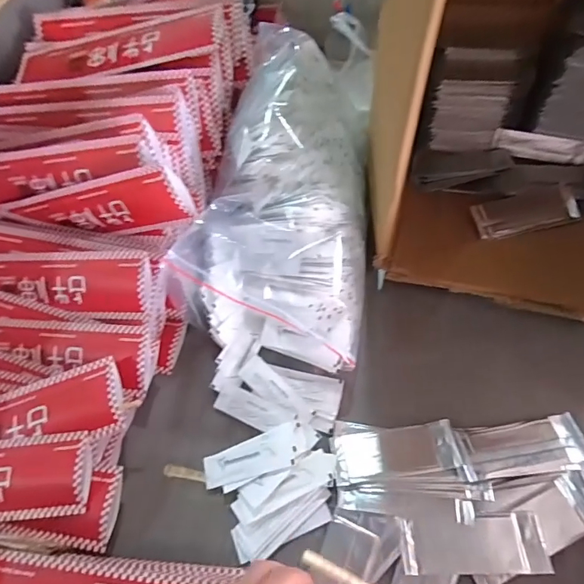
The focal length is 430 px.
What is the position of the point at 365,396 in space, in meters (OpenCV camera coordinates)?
(0.079, 0.112, 0.467)

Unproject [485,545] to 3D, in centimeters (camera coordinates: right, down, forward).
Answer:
(17.1, 22.4, 38.3)

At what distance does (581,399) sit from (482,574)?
0.659 feet

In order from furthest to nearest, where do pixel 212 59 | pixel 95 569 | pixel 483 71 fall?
1. pixel 483 71
2. pixel 212 59
3. pixel 95 569

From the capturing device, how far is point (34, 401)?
1.433ft

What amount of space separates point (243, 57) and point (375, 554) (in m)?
0.557

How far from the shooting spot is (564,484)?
0.406 metres

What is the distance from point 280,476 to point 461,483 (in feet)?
0.555

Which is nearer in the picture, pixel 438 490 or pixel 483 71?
pixel 438 490

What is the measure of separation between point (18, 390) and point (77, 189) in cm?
22.4

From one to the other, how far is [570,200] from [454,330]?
242 mm

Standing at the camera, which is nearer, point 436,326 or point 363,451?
point 363,451

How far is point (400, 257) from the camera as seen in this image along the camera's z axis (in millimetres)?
615

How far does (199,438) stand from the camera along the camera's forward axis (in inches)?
18.45

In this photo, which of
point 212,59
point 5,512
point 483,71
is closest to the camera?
point 5,512

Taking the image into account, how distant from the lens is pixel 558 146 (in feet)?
1.901

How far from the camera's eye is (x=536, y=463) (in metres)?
0.415

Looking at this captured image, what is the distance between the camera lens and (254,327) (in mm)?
496

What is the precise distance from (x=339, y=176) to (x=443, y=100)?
0.205 meters

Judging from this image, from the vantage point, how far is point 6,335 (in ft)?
1.648

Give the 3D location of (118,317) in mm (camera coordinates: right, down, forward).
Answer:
(-192, 28, 479)

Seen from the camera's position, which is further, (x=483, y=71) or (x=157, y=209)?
(x=483, y=71)

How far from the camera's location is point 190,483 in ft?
1.444
